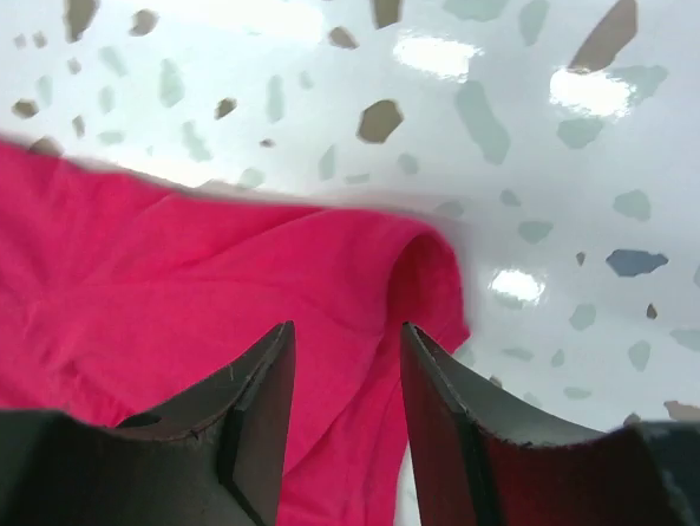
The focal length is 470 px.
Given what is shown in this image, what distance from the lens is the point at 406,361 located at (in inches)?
5.26

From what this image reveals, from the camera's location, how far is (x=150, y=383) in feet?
0.838

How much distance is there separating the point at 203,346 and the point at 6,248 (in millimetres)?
129

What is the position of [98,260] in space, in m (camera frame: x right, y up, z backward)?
(-0.128, 0.001, -0.235)

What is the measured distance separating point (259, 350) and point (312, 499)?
18.6 centimetres

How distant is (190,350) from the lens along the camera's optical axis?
234 millimetres

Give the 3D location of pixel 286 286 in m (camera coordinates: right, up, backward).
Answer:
(-0.028, -0.010, -0.202)

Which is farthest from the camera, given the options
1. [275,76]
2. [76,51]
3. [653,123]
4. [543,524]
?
[76,51]

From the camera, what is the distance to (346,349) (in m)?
0.207

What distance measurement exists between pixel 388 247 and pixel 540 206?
0.195 ft

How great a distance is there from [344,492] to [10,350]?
23.0cm

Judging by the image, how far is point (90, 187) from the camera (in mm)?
225

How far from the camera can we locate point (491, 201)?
181 mm

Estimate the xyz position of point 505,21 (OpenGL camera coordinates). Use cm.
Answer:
(5.3, 8.2, -15.9)

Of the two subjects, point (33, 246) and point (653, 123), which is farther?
point (33, 246)

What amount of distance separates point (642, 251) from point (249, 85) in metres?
0.166

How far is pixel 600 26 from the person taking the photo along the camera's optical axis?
0.151 meters

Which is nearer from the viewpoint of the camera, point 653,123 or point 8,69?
point 653,123

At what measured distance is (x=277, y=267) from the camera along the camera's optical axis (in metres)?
0.200

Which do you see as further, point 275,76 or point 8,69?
point 8,69

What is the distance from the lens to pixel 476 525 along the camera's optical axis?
0.064 m

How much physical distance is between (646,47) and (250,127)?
0.480ft

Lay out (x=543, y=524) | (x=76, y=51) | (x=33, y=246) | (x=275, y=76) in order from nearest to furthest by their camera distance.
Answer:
(x=543, y=524) < (x=275, y=76) < (x=76, y=51) < (x=33, y=246)
